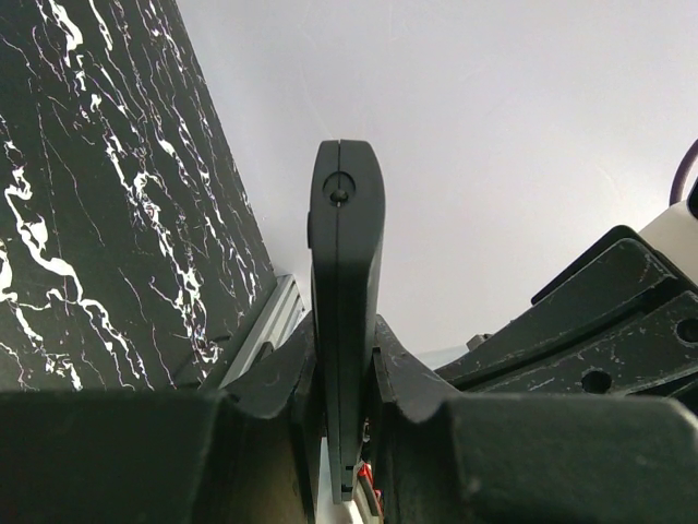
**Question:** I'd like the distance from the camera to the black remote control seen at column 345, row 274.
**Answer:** Depth: 7.3 cm.

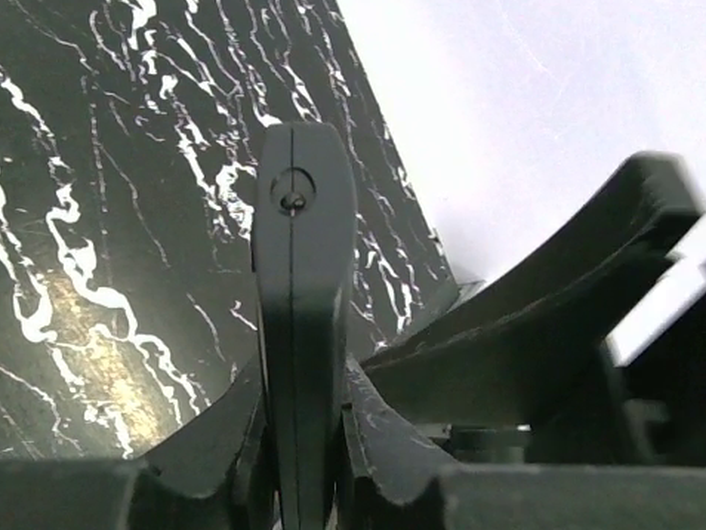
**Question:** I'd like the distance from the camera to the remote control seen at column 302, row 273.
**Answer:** Depth: 7.2 cm.

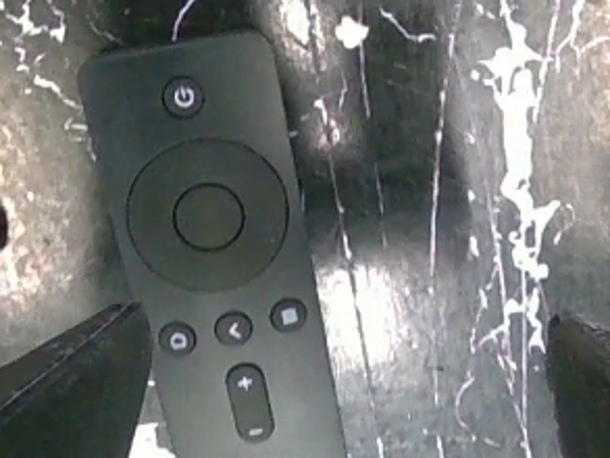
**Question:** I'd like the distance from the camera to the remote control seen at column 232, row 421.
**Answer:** Depth: 18.1 cm.

